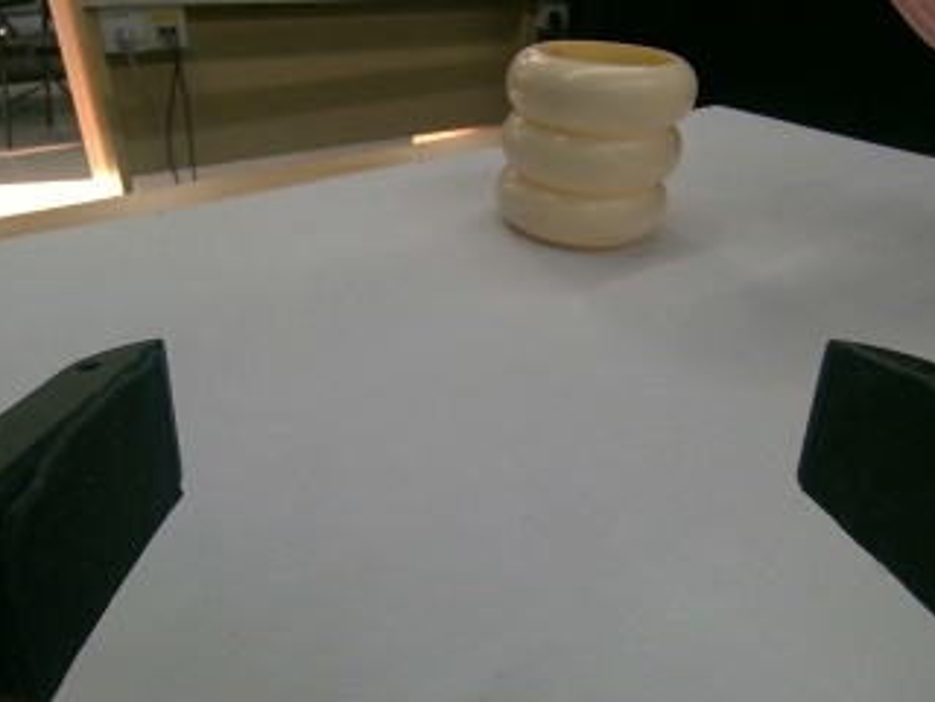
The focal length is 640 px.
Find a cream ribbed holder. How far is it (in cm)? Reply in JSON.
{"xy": [600, 95], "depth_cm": 31.9}
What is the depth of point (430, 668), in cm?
16.1
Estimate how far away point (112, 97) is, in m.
1.379
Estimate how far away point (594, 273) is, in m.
0.352
